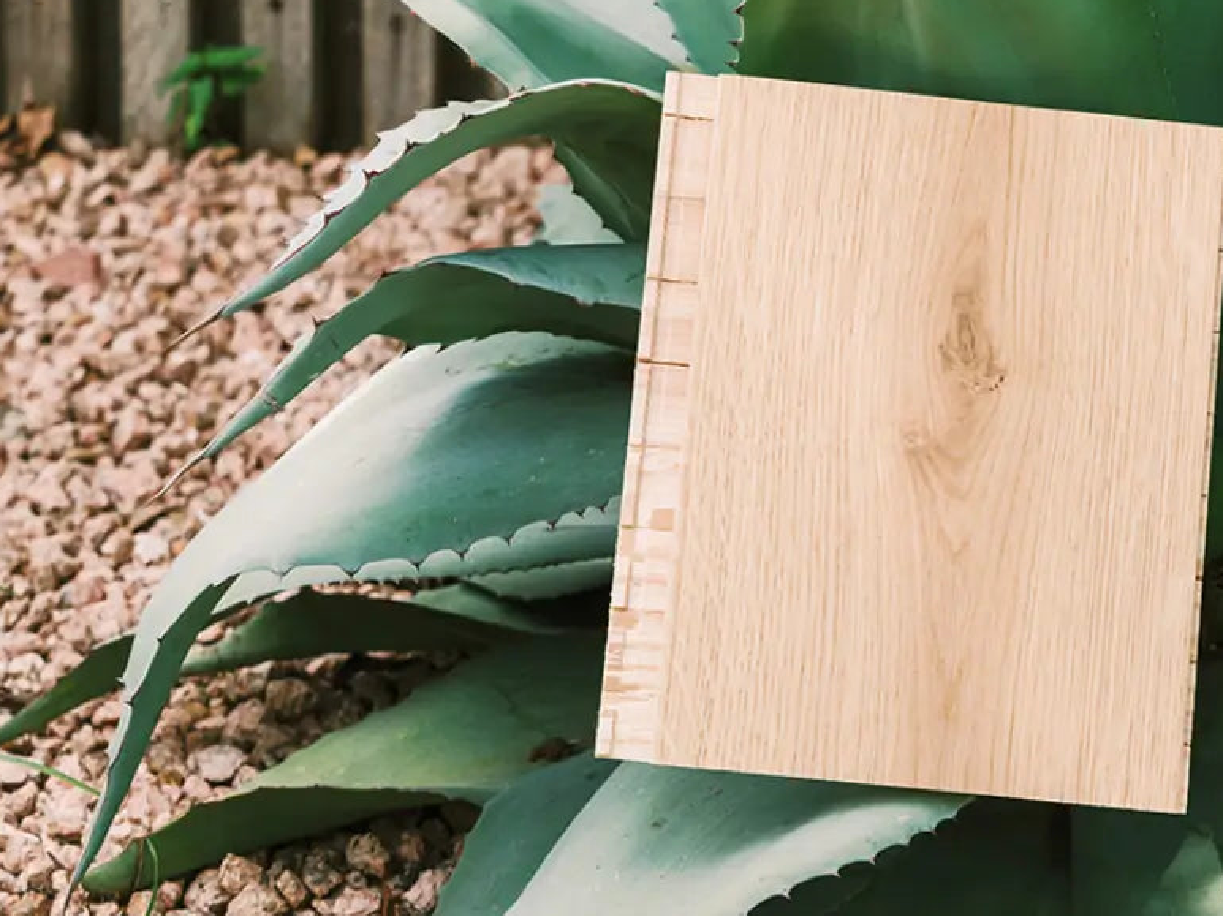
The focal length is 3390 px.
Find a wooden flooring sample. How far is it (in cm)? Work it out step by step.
Location: (921, 445)
Endpoints: (901, 780), (935, 103)
Size in pixels = √((935 − 901)² + (780 − 103)²) = 678 px
Real size ≈ 23.3 cm
Depth = focal length × real size / size in pixels = 3390 × 23.3 / 678 = 116.5 cm
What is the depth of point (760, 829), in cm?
120.4
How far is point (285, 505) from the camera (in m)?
1.30
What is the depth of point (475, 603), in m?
1.50
